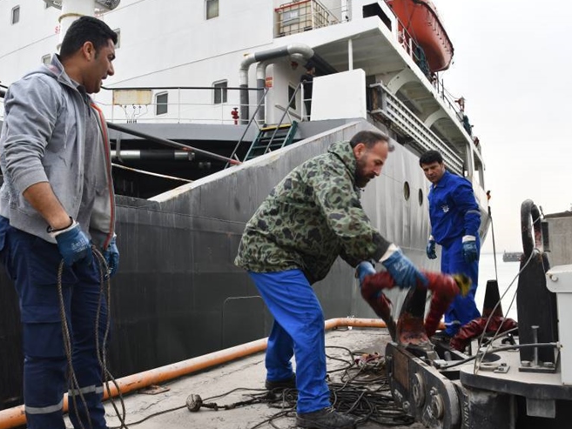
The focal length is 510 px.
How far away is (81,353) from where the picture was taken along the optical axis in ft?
7.18

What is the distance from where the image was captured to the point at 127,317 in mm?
4066

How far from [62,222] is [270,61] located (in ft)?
33.2

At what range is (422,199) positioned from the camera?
12.8 metres

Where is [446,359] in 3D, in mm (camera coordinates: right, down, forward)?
(771, 703, 2493)

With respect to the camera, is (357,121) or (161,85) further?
(161,85)

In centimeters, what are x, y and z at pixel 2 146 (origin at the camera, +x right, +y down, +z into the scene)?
(-109, -26, 191)

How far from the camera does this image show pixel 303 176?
273cm

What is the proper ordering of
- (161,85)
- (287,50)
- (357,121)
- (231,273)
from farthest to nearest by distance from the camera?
(161,85) → (287,50) → (357,121) → (231,273)

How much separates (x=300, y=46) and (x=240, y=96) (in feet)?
5.48

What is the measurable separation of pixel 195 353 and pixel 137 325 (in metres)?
0.87

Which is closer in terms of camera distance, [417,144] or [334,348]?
[334,348]

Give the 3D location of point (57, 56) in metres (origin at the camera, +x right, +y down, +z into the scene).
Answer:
(-0.99, -0.69, 2.18)

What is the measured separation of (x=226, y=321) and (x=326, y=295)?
251 centimetres

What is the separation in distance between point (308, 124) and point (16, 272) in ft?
26.5

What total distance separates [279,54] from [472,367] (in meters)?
10.0

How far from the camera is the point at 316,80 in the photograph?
1059cm

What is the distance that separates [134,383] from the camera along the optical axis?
3.05 m

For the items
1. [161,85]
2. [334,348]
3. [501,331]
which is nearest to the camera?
[501,331]

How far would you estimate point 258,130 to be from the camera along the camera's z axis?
1014 centimetres

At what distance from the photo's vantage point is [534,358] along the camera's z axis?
184cm

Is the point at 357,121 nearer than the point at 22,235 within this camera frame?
No

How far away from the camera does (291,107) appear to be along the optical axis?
12.5 metres
